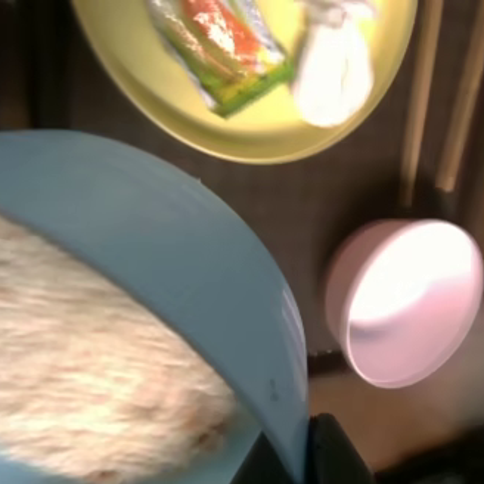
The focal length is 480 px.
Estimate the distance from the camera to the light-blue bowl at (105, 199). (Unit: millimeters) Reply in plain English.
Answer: The distance from the camera to the light-blue bowl is 79 mm.
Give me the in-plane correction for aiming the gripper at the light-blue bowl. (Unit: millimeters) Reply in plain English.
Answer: Depth aside, aligning with the light-blue bowl needs a move of 31 mm left and 47 mm up.
